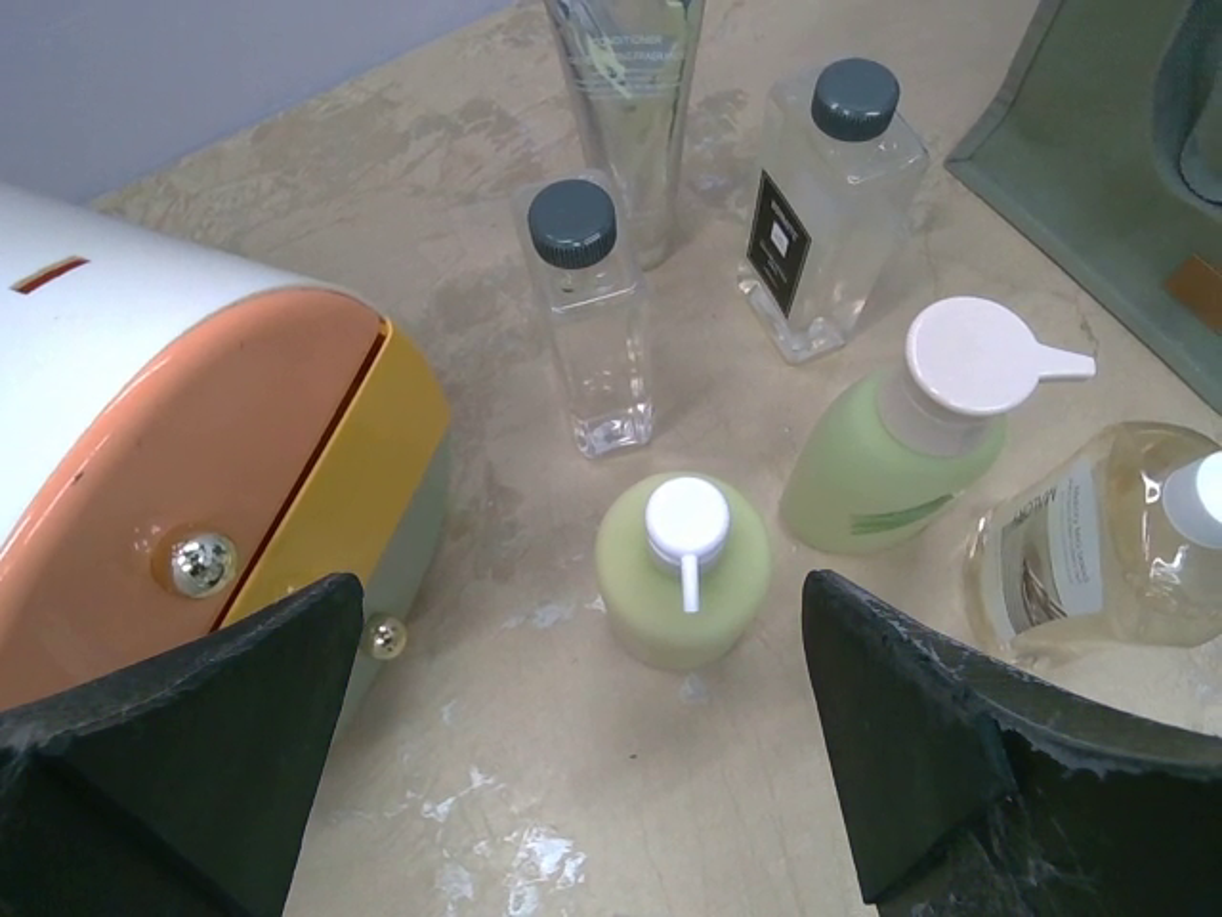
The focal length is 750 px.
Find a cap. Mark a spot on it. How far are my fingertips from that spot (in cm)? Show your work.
Where the fingertips would meet: at (579, 590), depth: about 14.8 cm
Cap: at (569, 218), depth: about 29.7 cm
Ahead = object depth - fingertip depth = 29.7 - 14.8 = 14.9 cm
Right of the fingertips: about -1.2 cm
Down from the fingertips: about -12.3 cm
Total distance = sqrt(ahead^2 + right^2 + down^2) = sqrt(14.9^2 + (-1.2)^2 + (-12.3)^2) = 19.4 cm
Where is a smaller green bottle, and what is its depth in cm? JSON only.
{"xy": [913, 434], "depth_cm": 28.9}
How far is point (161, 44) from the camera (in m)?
0.496
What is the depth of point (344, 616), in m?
0.139
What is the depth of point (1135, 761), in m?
0.056
